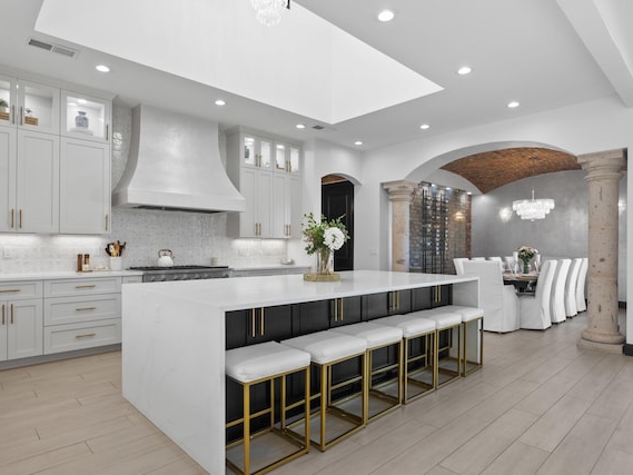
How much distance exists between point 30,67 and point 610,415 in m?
5.81

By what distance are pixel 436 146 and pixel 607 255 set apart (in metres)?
2.72

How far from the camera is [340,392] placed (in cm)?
310

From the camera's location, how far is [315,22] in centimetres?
548

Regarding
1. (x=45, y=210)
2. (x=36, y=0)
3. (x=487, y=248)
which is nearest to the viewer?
(x=36, y=0)

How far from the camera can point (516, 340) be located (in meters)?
5.10

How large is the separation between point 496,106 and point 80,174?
4.98m

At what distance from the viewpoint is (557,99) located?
482 cm

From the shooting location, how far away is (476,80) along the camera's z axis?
4.27m

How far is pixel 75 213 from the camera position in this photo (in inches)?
172

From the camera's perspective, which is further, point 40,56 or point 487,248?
point 487,248

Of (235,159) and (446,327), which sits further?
(235,159)

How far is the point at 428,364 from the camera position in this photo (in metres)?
3.94

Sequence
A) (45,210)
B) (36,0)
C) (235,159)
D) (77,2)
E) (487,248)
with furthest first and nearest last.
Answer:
(487,248), (235,159), (45,210), (77,2), (36,0)

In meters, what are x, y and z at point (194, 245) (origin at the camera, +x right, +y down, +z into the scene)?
(-1.77, 0.11, 5.75)

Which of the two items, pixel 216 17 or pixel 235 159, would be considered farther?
pixel 235 159

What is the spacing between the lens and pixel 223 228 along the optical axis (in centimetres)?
606

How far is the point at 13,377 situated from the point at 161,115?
330 cm

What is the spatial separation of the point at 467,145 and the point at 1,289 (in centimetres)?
593

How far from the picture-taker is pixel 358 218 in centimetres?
746

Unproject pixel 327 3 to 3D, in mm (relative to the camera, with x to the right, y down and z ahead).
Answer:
(78, -1680, 2889)

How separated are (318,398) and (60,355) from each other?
2935mm

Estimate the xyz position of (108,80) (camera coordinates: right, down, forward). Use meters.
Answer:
(-2.20, -1.65, 4.18)
